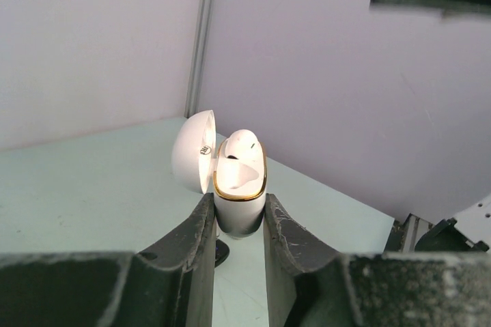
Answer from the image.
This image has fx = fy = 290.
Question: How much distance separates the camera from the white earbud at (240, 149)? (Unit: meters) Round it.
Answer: The white earbud at (240, 149) sits about 0.14 meters away.

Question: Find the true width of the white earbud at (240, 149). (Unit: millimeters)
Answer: Around 14 millimeters across.

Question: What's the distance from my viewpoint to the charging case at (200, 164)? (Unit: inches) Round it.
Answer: Maybe 5 inches.

